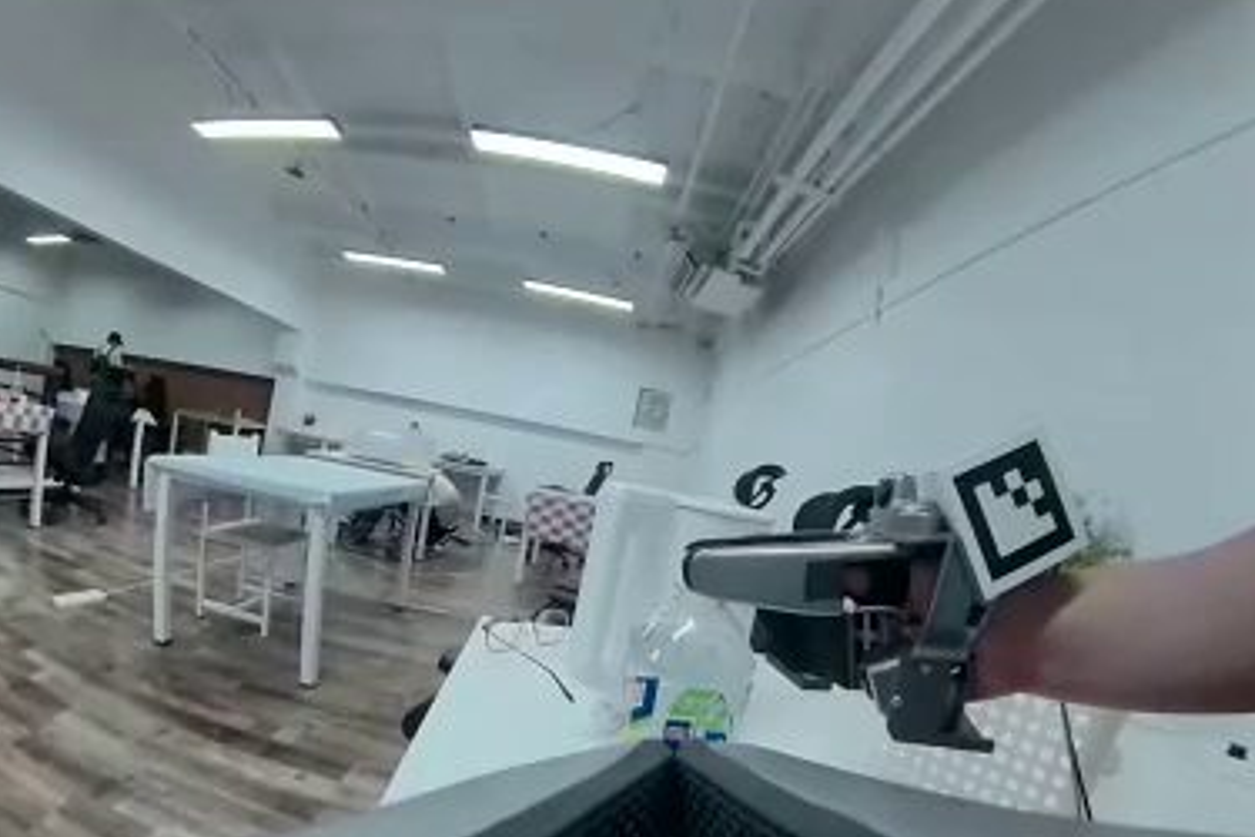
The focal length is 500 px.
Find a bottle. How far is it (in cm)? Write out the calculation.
Pixel: (687, 657)
Edges: (625, 662), (756, 671)
Size in pixels = sqrt((756 - 625)**2 + (671 - 662)**2) = 131 px
Actual size ~ 6.4 cm
Depth = focal length * actual size / size in pixels = 500 * 6.4 / 131 = 24.4 cm
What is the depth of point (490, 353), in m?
5.746
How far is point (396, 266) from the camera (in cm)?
529.3
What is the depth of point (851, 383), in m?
2.809
